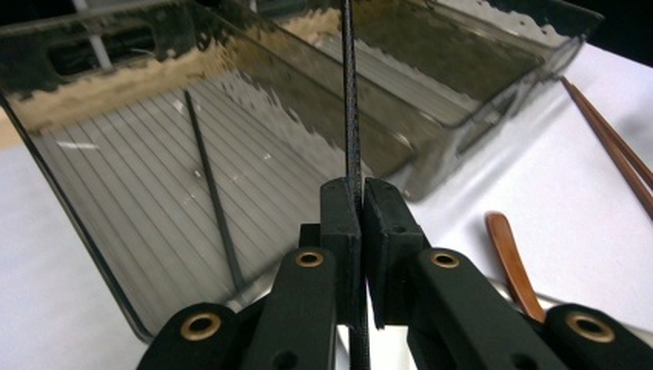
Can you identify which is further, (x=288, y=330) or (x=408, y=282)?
(x=408, y=282)

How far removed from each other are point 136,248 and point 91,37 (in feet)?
0.583

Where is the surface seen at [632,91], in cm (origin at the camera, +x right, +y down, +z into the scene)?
(37.9, -11.6, 41.2)

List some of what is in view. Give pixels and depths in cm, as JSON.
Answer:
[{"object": "pinched black chopstick", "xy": [351, 116], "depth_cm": 11.7}]

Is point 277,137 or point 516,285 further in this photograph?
point 277,137

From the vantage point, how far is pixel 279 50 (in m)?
0.281

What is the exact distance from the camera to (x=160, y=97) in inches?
12.30

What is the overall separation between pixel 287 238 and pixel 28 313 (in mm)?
148

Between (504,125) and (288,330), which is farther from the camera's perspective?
(504,125)

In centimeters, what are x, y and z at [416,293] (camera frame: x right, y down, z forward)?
(2.0, 2.4, 7.3)

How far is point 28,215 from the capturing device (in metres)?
0.222

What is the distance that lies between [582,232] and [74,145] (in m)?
0.405

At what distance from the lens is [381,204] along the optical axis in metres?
0.088

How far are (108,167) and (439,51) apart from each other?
0.326m

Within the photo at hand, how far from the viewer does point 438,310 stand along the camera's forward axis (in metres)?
0.060

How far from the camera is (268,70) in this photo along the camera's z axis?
25.4 cm

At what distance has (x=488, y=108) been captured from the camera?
0.231m

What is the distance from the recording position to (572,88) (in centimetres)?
39.5
